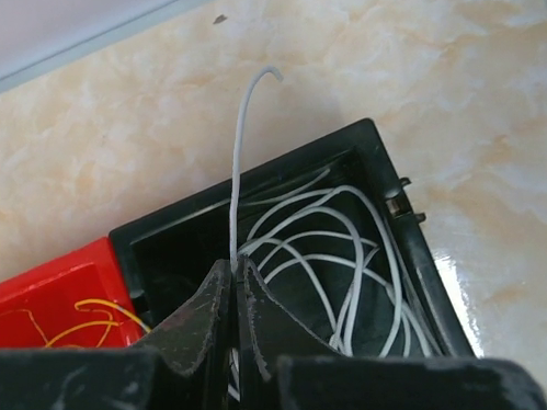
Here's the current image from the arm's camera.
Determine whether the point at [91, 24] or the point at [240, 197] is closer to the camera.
The point at [240, 197] sits closer.
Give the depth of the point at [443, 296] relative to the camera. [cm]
The camera is 15.7 centimeters from the point at [443, 296].
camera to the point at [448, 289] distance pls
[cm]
Close to 23.0 centimeters.
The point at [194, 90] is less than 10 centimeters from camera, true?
no
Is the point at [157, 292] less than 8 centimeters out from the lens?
no
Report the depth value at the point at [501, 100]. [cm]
Maybe 22.7 centimeters.
